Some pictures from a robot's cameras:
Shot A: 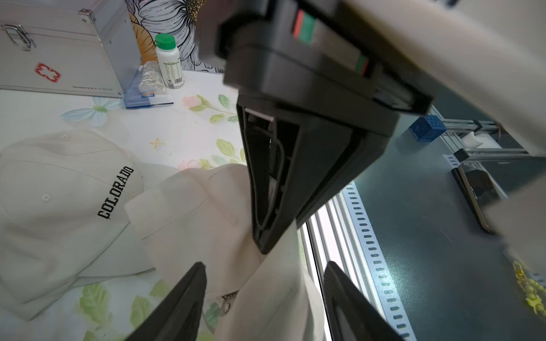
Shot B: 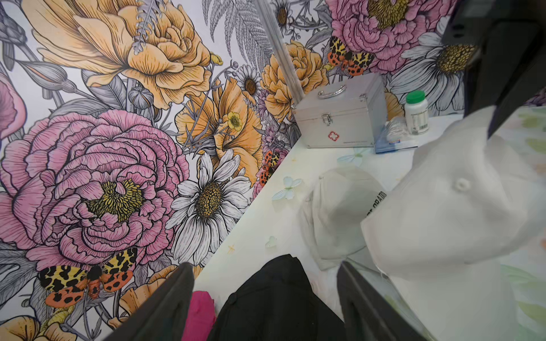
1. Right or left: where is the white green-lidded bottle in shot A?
left
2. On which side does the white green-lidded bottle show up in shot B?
right
